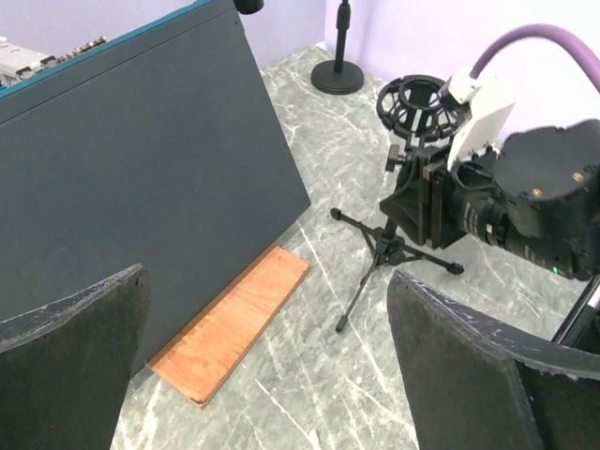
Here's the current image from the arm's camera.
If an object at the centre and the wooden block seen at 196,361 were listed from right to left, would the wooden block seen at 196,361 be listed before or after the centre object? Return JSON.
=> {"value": "after"}
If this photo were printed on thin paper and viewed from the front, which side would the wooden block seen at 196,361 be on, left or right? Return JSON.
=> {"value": "left"}
